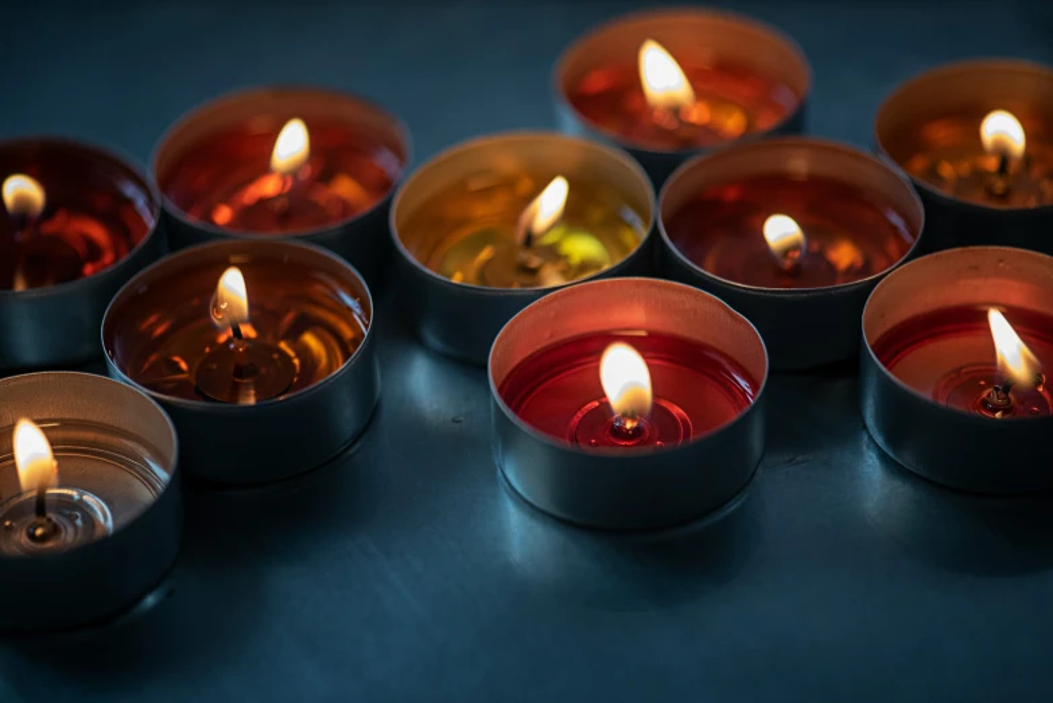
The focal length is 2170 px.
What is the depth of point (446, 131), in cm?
36.6
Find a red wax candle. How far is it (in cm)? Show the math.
Location: (590, 411)
Edges: (501, 392), (757, 389)
Size in pixels = √((757 - 501)² + (392 - 389)²) = 256 px
Actual size ≈ 3.6 cm
Depth = focal length × actual size / size in pixels = 2170 × 3.6 / 256 = 30.5 cm
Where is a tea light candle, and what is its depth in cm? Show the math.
Location: (628, 403)
Edges: (496, 403), (760, 400)
Size in pixels = √((760 - 496)² + (403 - 400)²) = 264 px
Actual size ≈ 3.7 cm
Depth = focal length × actual size / size in pixels = 2170 × 3.7 / 264 = 30.4 cm
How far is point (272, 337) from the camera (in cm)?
31.9
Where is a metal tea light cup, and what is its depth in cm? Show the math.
Location: (629, 470)
Edges: (502, 470), (764, 352)
Size in pixels = √((764 - 502)² + (470 - 352)²) = 287 px
Actual size ≈ 3.9 cm
Depth = focal length × actual size / size in pixels = 2170 × 3.9 / 287 = 29.5 cm
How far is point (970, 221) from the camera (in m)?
0.322
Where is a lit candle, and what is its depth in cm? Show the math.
Location: (251, 353)
Edges: (111, 305), (377, 396)
Size in pixels = √((377 - 111)² + (396 - 305)²) = 281 px
Actual size ≈ 4.1 cm
Depth = focal length × actual size / size in pixels = 2170 × 4.1 / 281 = 31.7 cm
